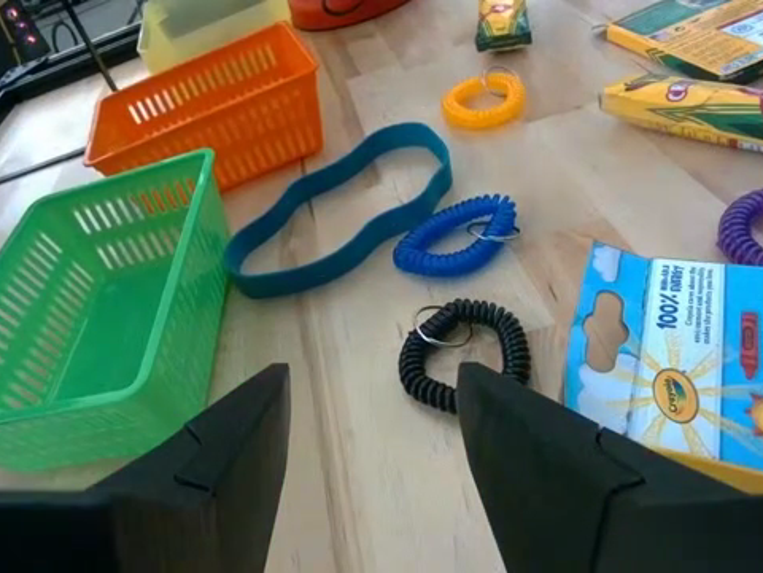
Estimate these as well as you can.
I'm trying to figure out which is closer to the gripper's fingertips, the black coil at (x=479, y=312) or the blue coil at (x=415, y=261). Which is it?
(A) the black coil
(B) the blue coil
A
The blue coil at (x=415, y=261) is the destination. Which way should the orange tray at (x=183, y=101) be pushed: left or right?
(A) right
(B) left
A
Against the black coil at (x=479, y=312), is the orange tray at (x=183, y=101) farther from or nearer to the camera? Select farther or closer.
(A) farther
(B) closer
A
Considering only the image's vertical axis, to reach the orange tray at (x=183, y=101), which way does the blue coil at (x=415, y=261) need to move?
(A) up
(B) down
A
